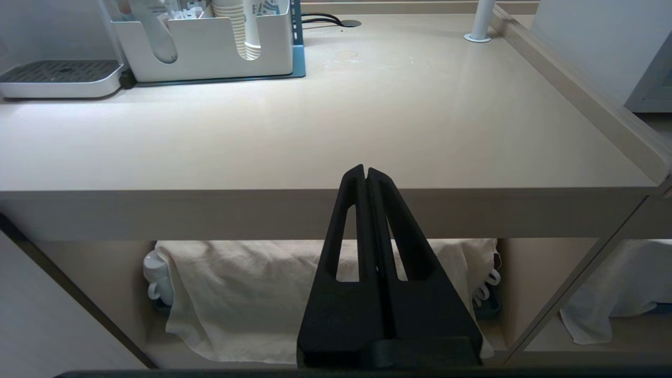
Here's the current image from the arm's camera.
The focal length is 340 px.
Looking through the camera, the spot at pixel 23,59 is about 0.600 meters away.
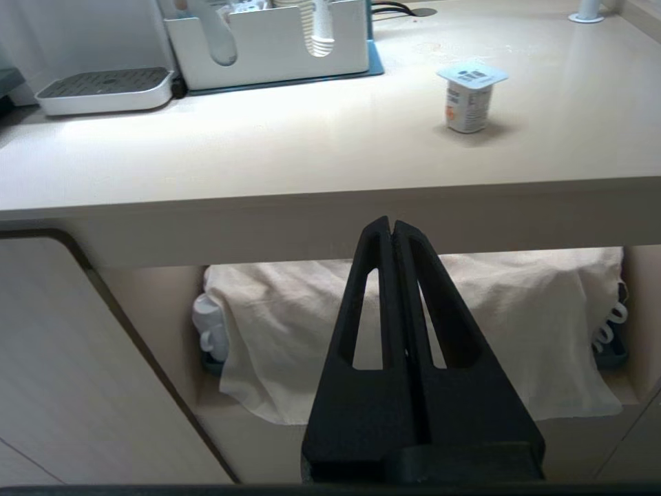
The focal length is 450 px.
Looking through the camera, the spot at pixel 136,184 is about 0.516 meters away.
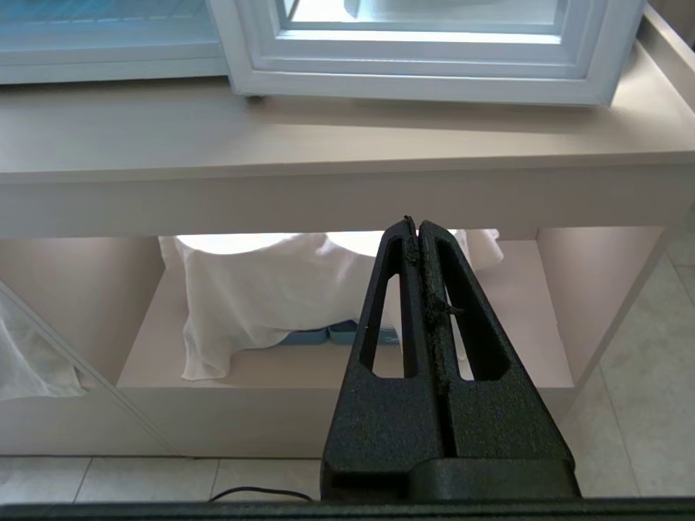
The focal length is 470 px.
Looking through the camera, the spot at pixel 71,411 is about 0.966 meters away.
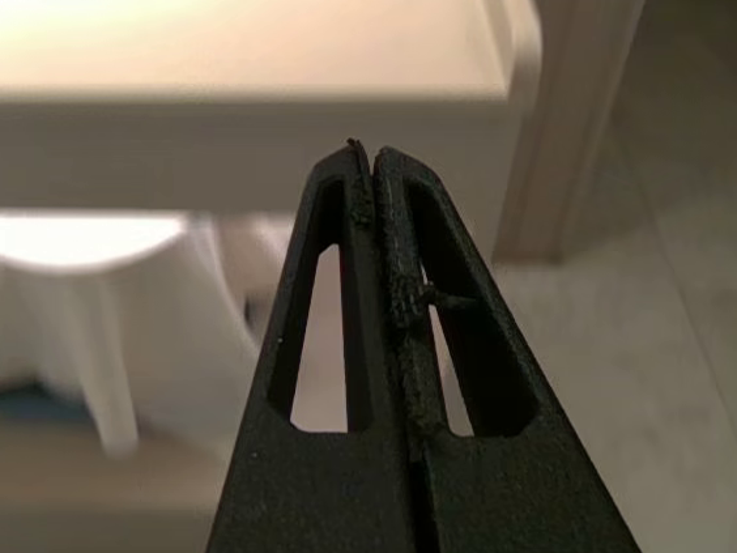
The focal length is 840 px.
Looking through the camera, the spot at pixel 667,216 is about 1.652 meters away.
